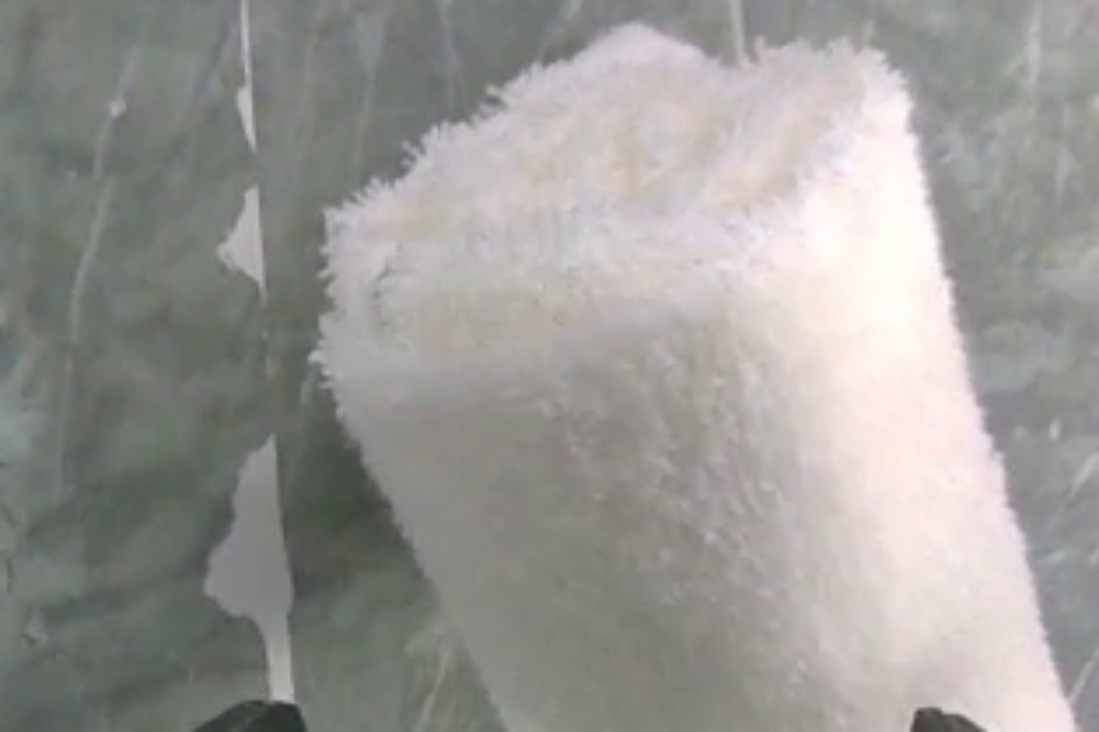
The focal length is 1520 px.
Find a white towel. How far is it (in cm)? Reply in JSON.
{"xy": [649, 383], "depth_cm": 14.3}
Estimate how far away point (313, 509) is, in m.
0.186
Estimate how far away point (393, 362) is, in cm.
15.1
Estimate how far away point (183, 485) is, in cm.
17.5
